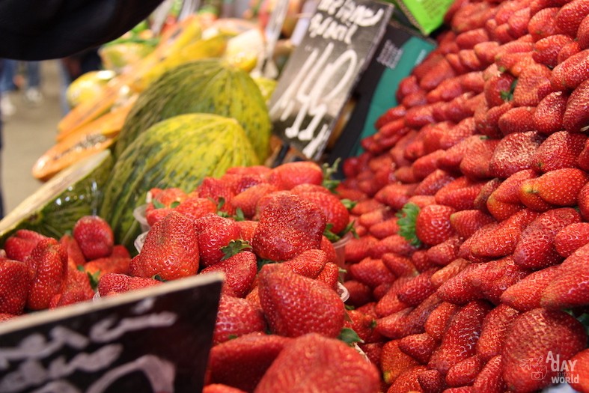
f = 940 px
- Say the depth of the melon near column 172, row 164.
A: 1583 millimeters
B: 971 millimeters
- B
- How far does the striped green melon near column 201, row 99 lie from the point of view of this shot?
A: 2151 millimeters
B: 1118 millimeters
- B
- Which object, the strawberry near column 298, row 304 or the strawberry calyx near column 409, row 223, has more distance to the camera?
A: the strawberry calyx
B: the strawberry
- A
